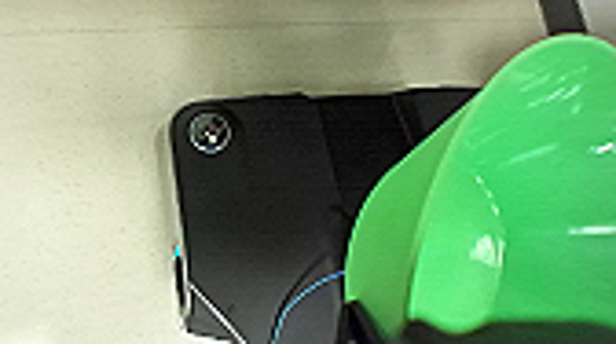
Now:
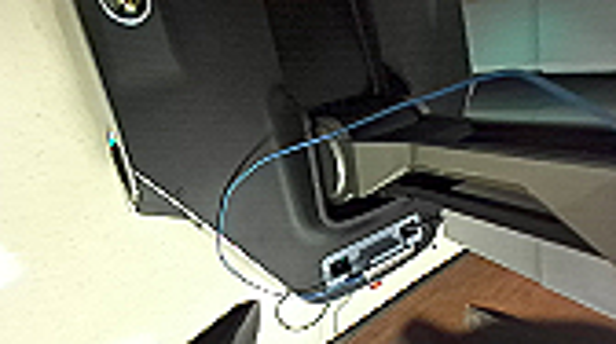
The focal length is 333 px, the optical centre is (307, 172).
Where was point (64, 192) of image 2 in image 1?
[126, 305]
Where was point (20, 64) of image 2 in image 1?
[120, 186]
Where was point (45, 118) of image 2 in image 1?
[128, 233]
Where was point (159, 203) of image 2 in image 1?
[210, 321]
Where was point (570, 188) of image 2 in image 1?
out of view
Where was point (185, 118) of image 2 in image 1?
[245, 235]
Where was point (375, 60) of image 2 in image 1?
hidden
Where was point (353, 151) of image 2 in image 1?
moved
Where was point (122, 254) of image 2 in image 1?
out of view
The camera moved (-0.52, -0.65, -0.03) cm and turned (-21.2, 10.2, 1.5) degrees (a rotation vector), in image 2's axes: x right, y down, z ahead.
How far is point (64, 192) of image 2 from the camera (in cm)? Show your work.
Match in image 1: (126, 305)
Lens distortion: small
With the camera's turn undone = (126, 305) rotated by (21.2, -10.2, -1.5) degrees = (61, 188)
Parallax in y = 188 − 192 = -4 px, too small to triangulate
Depth ≈ 63.7 cm
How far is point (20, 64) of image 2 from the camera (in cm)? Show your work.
Match in image 1: (120, 186)
Lens distortion: small
With the camera's turn undone = (120, 186) rotated by (21.2, -10.2, -1.5) degrees = (16, 58)
Parallax in y = 58 − 64 = -6 px, too small to triangulate
Depth ≈ 57.0 cm
